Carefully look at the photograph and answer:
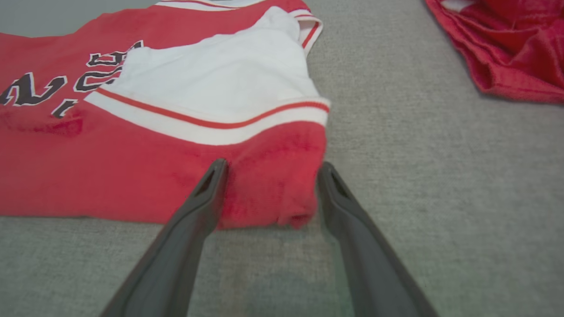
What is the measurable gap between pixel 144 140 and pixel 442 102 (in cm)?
16.5

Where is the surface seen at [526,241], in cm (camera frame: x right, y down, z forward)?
(9.5, 3.2, 8.7)

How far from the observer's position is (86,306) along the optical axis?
0.087 meters

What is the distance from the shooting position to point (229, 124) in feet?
0.391

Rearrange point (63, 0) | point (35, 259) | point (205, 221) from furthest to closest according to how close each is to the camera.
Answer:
point (63, 0)
point (35, 259)
point (205, 221)

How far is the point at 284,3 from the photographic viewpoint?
0.199 m

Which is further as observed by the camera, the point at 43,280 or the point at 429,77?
the point at 429,77

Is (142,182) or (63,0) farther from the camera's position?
(63,0)

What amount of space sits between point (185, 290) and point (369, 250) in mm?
54

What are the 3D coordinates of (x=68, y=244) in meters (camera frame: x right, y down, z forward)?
(-0.101, 0.041, 0.101)

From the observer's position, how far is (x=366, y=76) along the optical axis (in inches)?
5.52

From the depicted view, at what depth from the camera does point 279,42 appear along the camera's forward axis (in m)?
0.145

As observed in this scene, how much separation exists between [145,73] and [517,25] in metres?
0.233

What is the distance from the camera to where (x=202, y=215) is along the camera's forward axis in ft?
0.249

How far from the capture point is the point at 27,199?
114mm

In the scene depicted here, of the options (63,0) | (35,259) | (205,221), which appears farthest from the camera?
(63,0)

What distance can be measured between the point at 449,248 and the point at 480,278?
0.044ft

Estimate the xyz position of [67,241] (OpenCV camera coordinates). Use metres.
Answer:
(-0.102, 0.040, 0.102)

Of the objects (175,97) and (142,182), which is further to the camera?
(175,97)

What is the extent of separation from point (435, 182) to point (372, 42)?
110 mm

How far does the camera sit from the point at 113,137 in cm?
12.8

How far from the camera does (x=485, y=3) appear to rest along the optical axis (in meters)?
0.143

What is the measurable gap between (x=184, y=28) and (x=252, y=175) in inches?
7.31
